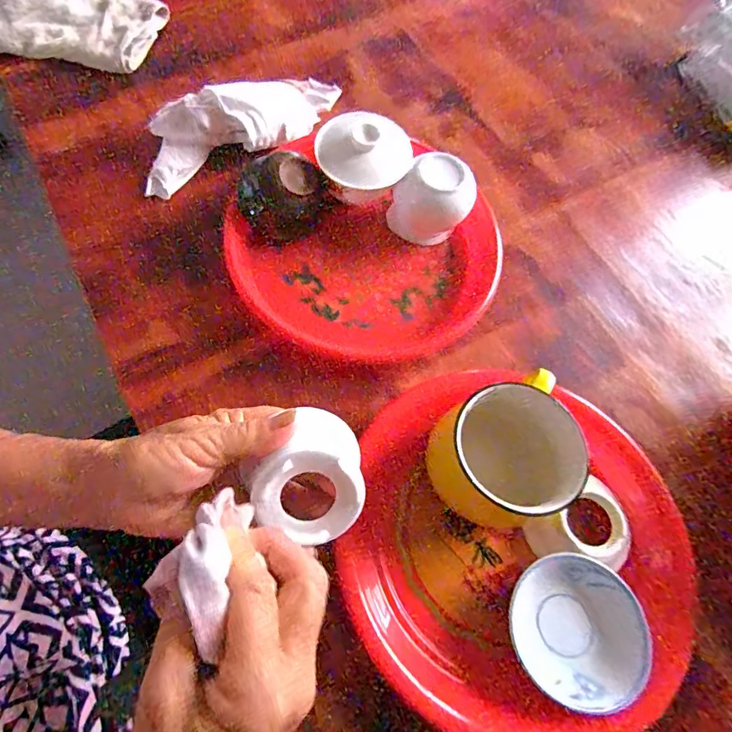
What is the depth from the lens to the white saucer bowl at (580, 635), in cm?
34.1
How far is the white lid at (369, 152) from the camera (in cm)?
43.5
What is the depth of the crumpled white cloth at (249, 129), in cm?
50.4
